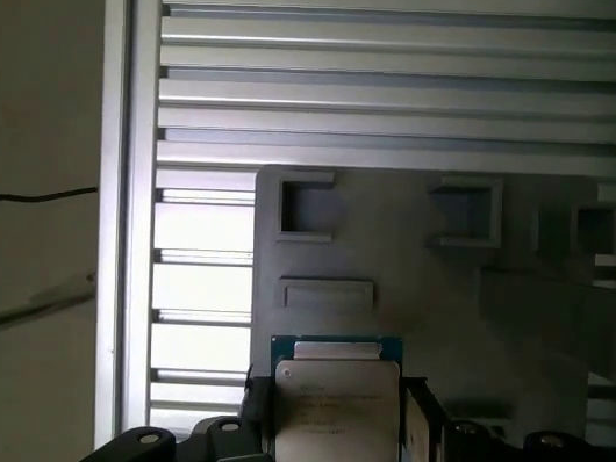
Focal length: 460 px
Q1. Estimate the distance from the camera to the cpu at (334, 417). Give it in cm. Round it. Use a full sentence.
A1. The z-distance from the camera to the cpu at (334, 417) is 15 centimetres.

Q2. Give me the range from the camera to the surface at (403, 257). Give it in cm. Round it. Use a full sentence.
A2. The surface at (403, 257) sits 29 centimetres from the camera.

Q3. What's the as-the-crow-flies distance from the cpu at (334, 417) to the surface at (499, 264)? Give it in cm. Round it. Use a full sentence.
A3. The 3D distance between the cpu at (334, 417) and the surface at (499, 264) comes to 18 centimetres.

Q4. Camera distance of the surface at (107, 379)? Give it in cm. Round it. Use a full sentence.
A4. The surface at (107, 379) lies at roughly 29 centimetres from the camera.

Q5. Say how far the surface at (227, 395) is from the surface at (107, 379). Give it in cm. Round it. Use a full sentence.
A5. A straight line from the surface at (227, 395) to the surface at (107, 379) would be 8 centimetres long.

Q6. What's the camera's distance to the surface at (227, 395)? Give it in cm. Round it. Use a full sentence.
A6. The distance from the camera to the surface at (227, 395) is 30 centimetres.

